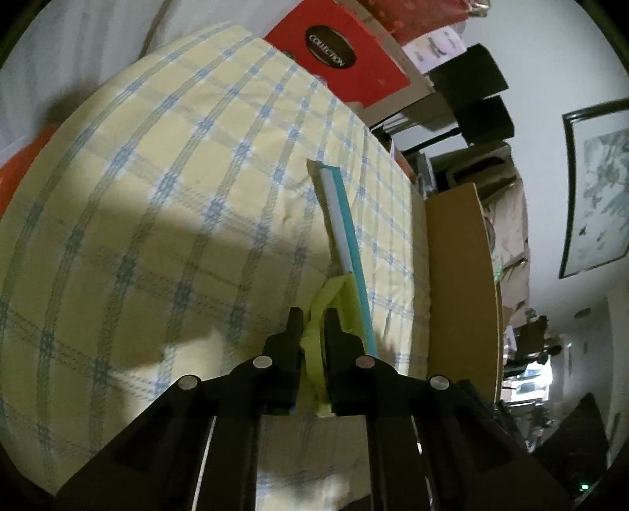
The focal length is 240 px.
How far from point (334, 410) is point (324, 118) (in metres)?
0.21

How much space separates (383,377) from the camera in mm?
69

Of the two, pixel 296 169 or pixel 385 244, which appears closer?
pixel 296 169

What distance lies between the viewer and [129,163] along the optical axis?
0.267 ft

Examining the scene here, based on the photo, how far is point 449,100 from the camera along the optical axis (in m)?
0.50

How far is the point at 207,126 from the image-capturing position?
0.367ft

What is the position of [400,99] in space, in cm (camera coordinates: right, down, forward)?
(22.2, -38.8, 46.8)

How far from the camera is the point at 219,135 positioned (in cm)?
11.7

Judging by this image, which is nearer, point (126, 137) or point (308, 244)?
point (126, 137)

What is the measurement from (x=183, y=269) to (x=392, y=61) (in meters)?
0.49

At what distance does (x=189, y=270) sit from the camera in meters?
0.10

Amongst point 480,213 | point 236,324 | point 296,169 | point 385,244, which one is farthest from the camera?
point 480,213

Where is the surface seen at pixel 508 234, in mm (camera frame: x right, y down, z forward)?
(881, -109, 800)

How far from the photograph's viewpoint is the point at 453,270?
270mm

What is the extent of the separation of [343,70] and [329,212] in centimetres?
39.3

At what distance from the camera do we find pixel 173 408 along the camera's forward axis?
52 mm

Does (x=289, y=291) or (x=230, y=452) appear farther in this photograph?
(x=289, y=291)

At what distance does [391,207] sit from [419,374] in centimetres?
18.6

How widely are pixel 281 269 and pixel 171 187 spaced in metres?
0.07

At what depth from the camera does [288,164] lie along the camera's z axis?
0.491ft

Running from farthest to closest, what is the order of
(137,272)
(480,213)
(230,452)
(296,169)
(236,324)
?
(480,213) → (296,169) → (236,324) → (137,272) → (230,452)

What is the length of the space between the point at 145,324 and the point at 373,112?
640mm

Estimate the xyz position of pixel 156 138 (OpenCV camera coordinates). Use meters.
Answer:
(-0.074, -0.059, 0.091)
